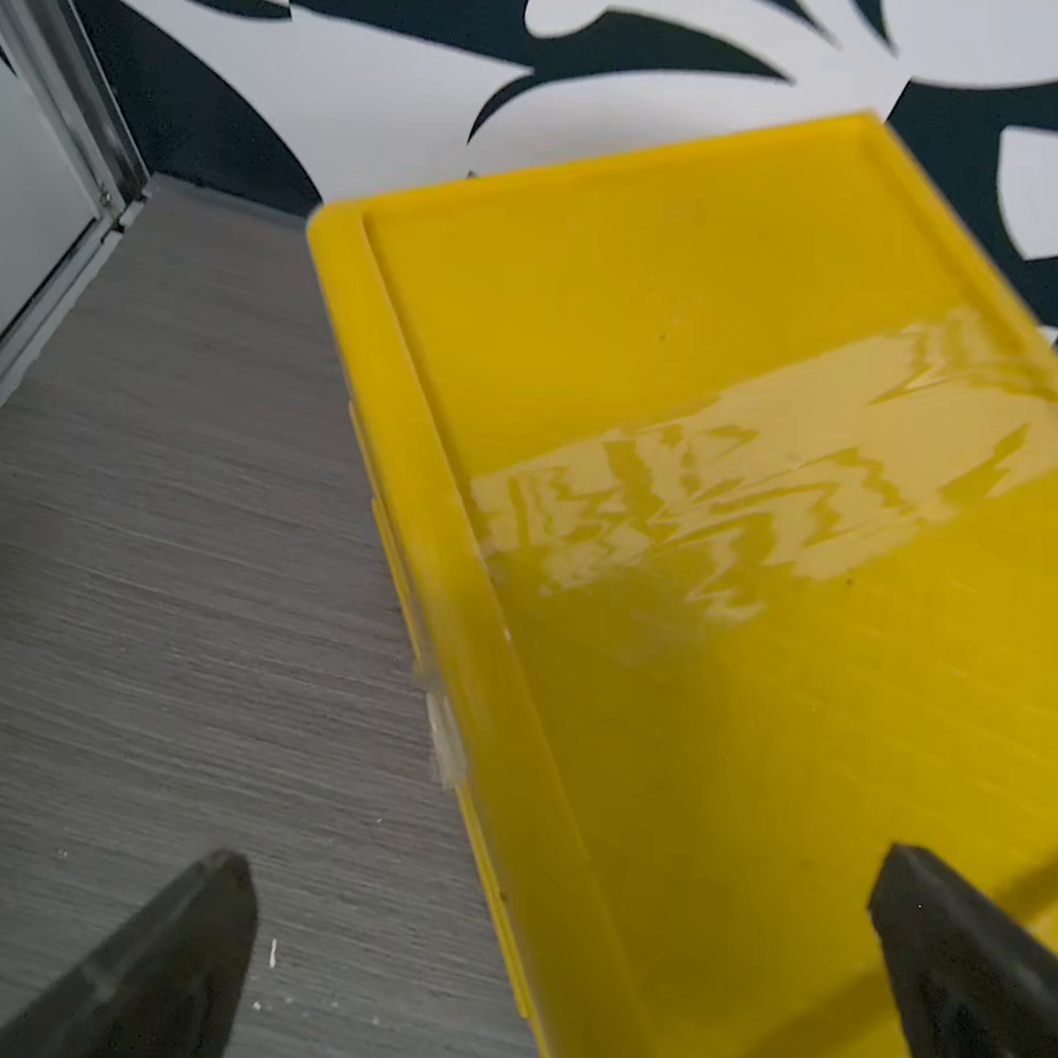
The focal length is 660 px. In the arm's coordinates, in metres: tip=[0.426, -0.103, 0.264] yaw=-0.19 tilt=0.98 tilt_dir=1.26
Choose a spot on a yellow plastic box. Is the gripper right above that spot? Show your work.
Yellow plastic box: at (808, 588)
Going straight down, the gripper lands at: (534, 892)
Offset right in the image ~ 0.060 m
Offset up in the image ~ 0.054 m
Image right, in the arm's axes = (cos(yaw), sin(yaw)) = (cos(-0.19), sin(-0.19)) = (0.982, -0.189)
Image up, in the arm's axes = (-sin(yaw), cos(yaw)) = (0.189, 0.982)
Move = offset right * image right + offset up * image up = 0.060 * (0.982, -0.189) + 0.054 * (0.189, 0.982) = (0.069, 0.042) m
Target = tip + move = (0.426, -0.103) + (0.069, 0.042) = (0.495, -0.061) m
Length of the move = sqrt(0.069**2 + 0.042**2) = 0.081 m
Lined up (within 0.02 m)? 0.081 >= 0.02, so no
